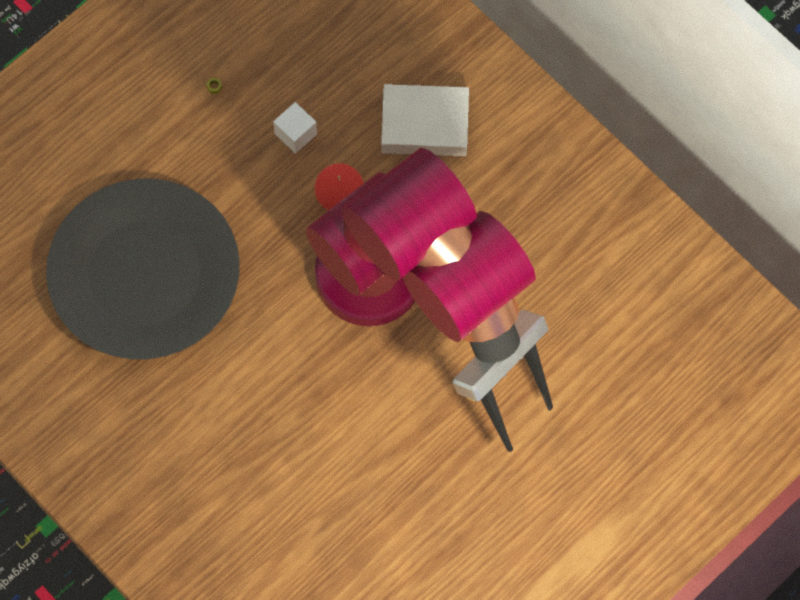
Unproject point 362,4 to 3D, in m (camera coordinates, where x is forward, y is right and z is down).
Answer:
(3.537, -0.052, -0.413)

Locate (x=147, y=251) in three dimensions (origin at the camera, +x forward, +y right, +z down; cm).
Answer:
(340.6, -34.0, -6.5)

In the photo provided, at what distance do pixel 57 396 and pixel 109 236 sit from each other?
9.17 inches

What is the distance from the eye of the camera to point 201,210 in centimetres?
341.2

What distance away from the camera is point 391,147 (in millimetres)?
3439

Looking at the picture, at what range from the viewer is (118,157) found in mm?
3457

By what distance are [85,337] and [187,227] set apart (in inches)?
8.17

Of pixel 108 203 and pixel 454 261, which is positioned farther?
pixel 108 203

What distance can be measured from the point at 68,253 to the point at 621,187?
75.3 centimetres

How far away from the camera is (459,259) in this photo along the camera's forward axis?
3.000 m

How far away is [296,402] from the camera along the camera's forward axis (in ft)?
10.952

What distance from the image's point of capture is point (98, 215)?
3414mm

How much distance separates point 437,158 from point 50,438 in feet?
2.284

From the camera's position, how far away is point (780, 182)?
3.467 metres

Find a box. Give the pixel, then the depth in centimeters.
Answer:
(425, 119), 344.2 centimeters

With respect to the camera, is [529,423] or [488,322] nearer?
[488,322]

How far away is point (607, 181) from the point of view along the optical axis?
344.6cm

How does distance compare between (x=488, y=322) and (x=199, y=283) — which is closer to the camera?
(x=488, y=322)
